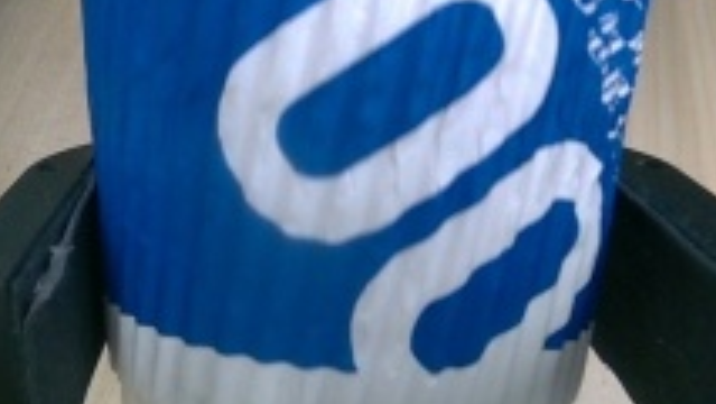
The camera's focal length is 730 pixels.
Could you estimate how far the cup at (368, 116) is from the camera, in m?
0.058
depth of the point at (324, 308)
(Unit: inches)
2.5
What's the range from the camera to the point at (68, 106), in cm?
17.4
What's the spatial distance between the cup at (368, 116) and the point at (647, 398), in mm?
46
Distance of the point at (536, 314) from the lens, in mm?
70
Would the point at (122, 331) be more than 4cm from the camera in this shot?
Yep.
